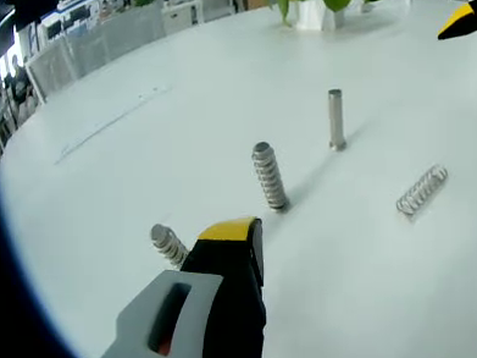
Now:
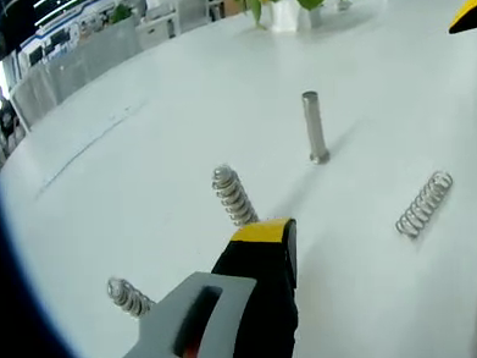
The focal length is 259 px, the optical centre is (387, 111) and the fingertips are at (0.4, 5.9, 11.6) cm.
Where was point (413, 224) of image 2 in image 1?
[411, 205]
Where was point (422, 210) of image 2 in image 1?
[419, 194]
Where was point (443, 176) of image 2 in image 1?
[440, 169]
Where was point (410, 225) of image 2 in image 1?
[408, 205]
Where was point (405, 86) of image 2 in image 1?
[418, 89]
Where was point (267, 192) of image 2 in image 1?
[291, 173]
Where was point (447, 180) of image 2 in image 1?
[442, 173]
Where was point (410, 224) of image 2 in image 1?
[408, 204]
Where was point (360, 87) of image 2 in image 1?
[377, 87]
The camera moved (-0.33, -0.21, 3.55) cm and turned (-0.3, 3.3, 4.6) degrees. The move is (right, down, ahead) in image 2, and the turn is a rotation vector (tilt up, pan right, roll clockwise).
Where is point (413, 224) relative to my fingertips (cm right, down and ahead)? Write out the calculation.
Same point in image 1: (411, 205)
Lens distortion: too large to triangulate
Depth ≈ 14.6 cm
Right of the camera ≈ 1.6 cm
Down from the camera ≈ 6.9 cm
Offset = (right, down, depth) − fingertips = (1.6, 6.9, 14.6) − (0.4, 5.9, 11.6) = (1.2, 1.0, 3.0) cm
Between the fingers? no
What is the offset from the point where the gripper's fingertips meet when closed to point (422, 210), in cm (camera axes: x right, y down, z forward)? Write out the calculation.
Same point in image 1: (419, 194)
Lens distortion: too large to triangulate
Depth ≈ 15.3 cm
Right of the camera ≈ 2.2 cm
Down from the camera ≈ 6.2 cm
Offset = (right, down, depth) − fingertips = (2.2, 6.2, 15.3) − (0.4, 5.9, 11.6) = (1.8, 0.3, 3.7) cm
Between the fingers? no
